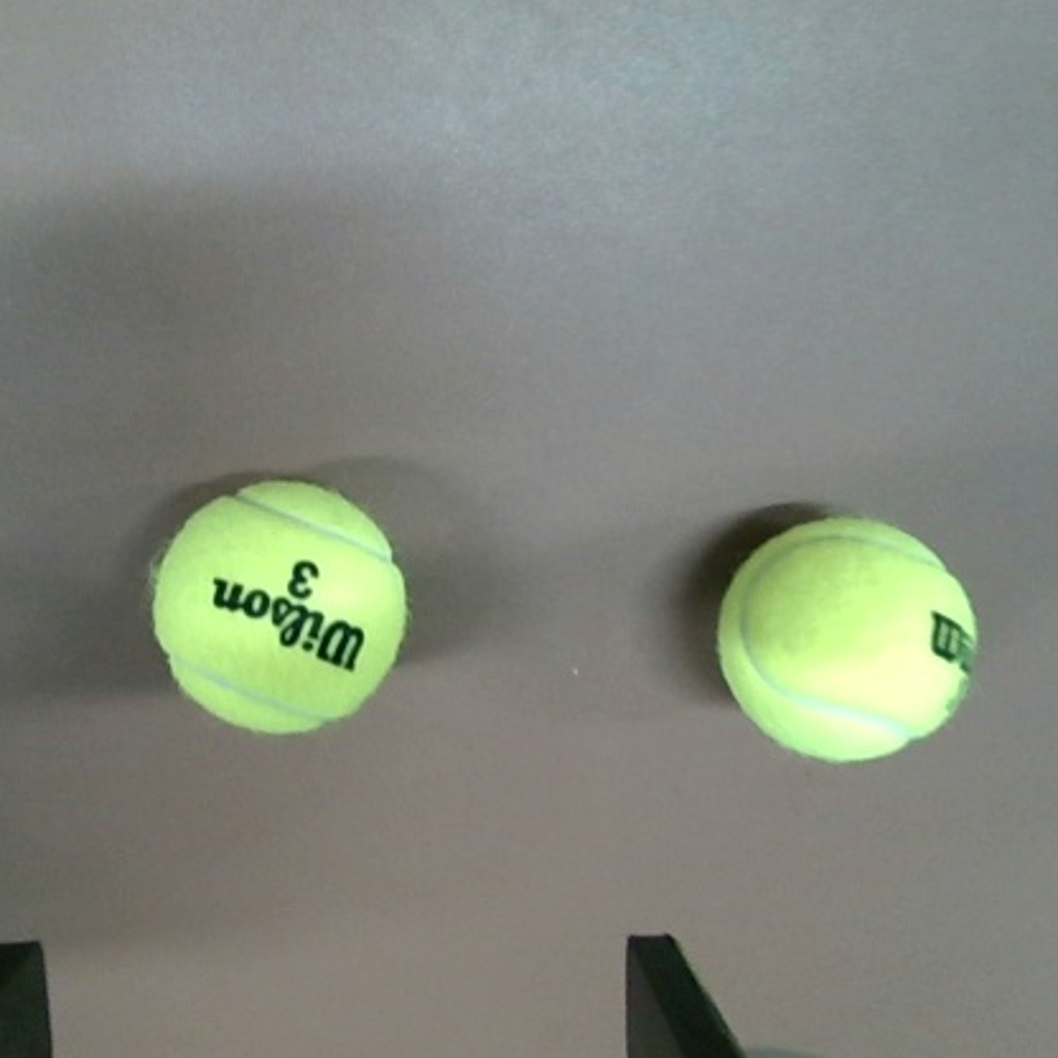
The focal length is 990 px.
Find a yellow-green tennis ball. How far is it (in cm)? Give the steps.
Pixel: (845, 626)
Edges: (736, 693), (957, 583)
Apparent span = √((957 - 736)² + (693 - 583)²) = 247 px
Real span ≈ 6.4 cm
Depth = focal length · real span / apparent span = 990 · 6.4 / 247 = 25.7 cm
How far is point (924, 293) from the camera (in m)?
0.28
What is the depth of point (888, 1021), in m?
0.38
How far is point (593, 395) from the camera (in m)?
0.28
